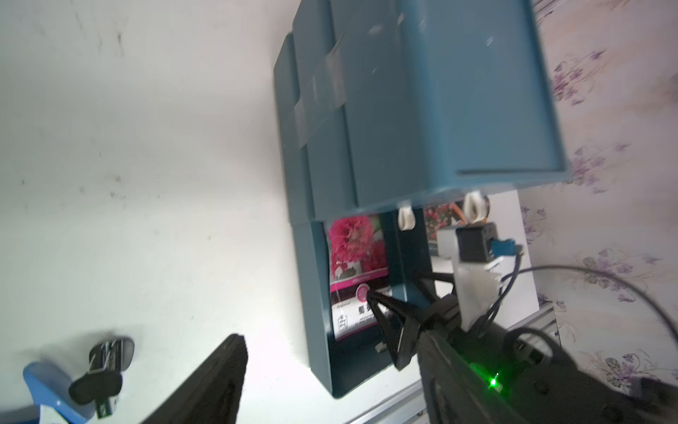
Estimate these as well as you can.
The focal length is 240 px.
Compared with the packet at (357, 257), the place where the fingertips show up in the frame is lower.
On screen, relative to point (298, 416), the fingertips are higher.
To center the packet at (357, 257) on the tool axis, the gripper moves 3.4 cm to the right and 13.4 cm down.
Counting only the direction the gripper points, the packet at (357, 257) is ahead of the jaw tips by 22.6 cm.
